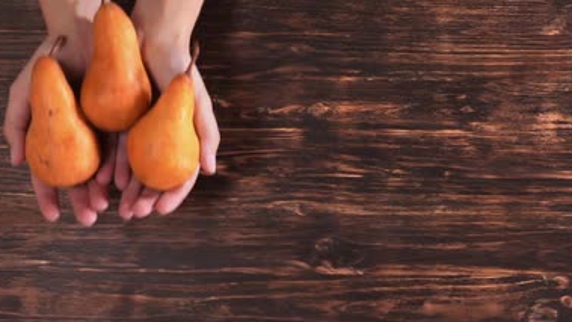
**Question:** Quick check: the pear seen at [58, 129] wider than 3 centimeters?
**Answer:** Yes

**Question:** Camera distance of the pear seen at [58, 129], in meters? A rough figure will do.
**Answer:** 0.99 meters, roughly.

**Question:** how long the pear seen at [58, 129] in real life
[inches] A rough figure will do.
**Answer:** 5 inches end to end.

